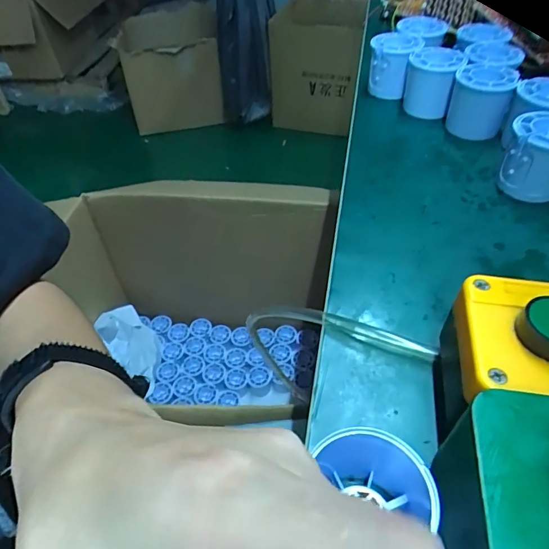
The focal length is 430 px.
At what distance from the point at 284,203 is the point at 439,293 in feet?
1.934

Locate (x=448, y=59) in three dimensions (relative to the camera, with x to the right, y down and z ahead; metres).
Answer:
(0.177, -0.218, 0.441)

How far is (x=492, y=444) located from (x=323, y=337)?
5.13 inches

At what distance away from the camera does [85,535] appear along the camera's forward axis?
11.1cm

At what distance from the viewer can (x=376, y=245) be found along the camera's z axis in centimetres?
33.0

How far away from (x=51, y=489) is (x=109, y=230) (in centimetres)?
89.0

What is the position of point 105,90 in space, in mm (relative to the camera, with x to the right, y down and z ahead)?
(-826, -900, 2119)

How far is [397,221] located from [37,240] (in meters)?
0.270

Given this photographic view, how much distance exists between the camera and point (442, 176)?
38.5 centimetres

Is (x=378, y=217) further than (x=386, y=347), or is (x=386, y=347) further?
(x=378, y=217)

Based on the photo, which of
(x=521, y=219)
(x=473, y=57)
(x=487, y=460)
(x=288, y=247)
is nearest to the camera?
(x=487, y=460)

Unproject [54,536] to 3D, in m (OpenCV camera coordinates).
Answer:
(-0.059, 0.070, 0.117)

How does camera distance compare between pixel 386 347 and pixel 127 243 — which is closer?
pixel 386 347

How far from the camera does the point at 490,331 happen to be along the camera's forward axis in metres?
0.199

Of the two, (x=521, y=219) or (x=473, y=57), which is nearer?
(x=521, y=219)

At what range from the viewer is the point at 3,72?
2058 millimetres

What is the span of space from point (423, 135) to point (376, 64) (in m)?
0.111

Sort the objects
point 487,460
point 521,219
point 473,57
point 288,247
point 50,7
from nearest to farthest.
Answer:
point 487,460 < point 521,219 < point 473,57 < point 288,247 < point 50,7

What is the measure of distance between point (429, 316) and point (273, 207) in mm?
619

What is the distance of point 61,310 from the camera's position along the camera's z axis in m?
0.308

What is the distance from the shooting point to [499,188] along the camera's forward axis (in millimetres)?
369

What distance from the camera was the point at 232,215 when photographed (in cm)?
88.3

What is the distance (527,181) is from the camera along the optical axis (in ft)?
1.134
